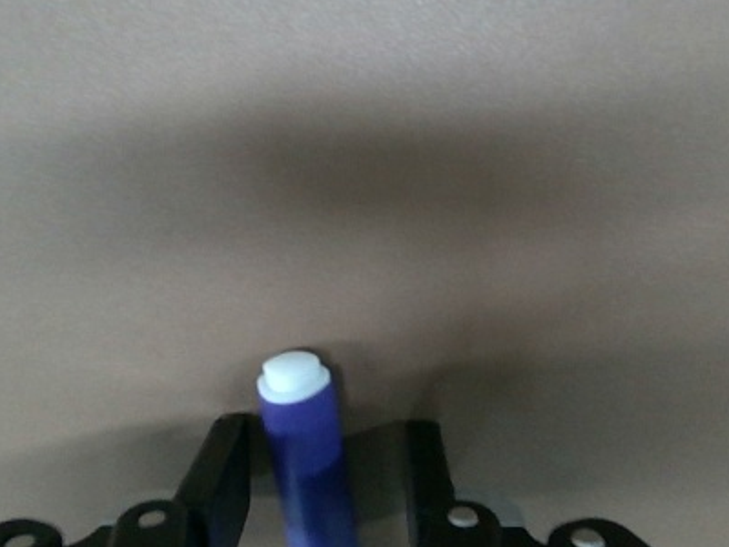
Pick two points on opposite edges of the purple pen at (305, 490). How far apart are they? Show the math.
True size ~ 1.4 cm
Edges: (280, 495), (347, 483)
Apparent size = sqrt((347 - 280)**2 + (495 - 483)**2) = 68 px
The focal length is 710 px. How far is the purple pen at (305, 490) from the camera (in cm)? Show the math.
Depth = focal length * true size / apparent size = 710 * 1.4 / 68 = 14.6 cm
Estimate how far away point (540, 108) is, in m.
0.14
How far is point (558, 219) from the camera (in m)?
0.14
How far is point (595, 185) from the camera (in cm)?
14.1
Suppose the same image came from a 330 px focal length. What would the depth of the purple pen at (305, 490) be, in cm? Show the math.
Depth = focal length * true size / apparent size = 330 * 1.4 / 68 = 6.8 cm
